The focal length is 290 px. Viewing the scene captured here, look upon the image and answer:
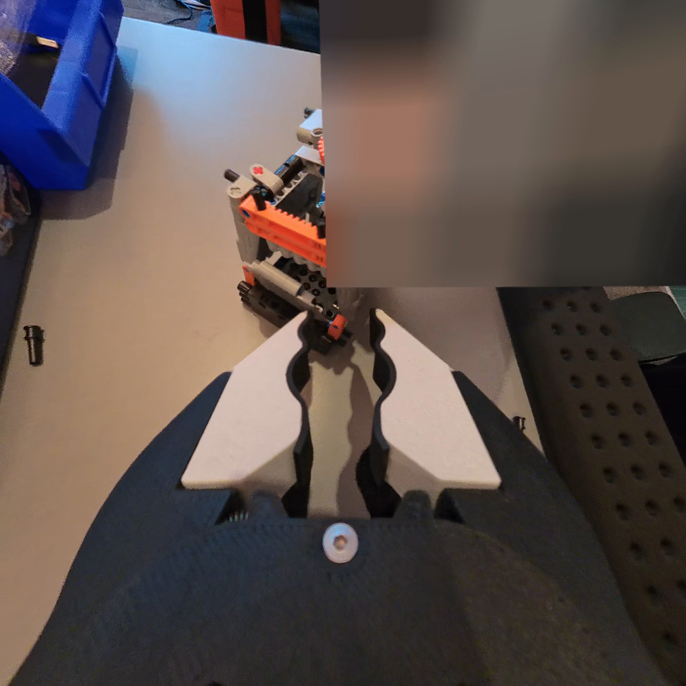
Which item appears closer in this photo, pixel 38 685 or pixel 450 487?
pixel 38 685

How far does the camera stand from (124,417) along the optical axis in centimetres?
17.2

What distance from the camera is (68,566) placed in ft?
0.472

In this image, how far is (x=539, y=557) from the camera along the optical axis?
51 mm

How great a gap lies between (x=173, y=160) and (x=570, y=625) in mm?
337

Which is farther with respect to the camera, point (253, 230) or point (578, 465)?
point (578, 465)

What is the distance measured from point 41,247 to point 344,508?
0.885 feet

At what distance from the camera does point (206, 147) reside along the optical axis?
0.259 metres

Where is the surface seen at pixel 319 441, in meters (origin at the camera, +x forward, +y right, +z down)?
(0.187, -0.015, 0.064)

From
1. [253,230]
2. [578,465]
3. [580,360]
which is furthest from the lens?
[580,360]

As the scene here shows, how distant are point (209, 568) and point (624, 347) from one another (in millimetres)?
318

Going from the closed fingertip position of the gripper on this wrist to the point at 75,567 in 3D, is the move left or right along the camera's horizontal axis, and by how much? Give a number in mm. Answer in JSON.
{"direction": "left", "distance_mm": 46}

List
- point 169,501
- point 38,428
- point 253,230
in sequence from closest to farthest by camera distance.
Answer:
point 169,501 < point 253,230 < point 38,428

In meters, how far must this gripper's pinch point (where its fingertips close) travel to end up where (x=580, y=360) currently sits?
0.201

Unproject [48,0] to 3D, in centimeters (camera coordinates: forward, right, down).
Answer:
(25.0, -25.7, -29.8)

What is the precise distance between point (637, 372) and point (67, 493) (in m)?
0.395

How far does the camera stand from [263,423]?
7.5cm

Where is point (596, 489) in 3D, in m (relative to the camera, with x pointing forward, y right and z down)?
(0.190, 0.167, 0.097)

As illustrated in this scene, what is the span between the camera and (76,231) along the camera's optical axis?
0.209 metres

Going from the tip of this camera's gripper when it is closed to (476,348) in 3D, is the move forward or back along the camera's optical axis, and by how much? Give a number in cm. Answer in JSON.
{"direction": "forward", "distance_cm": 8.3}

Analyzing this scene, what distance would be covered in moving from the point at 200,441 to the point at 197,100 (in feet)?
1.141

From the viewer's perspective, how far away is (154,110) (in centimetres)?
26.4

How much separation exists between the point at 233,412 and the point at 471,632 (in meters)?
0.065

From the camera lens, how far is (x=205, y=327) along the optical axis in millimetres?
200

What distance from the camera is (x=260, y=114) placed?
287mm

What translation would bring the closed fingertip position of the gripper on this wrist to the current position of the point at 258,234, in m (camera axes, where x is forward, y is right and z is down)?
(-0.012, -0.041, -0.037)

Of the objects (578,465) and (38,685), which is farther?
(578,465)
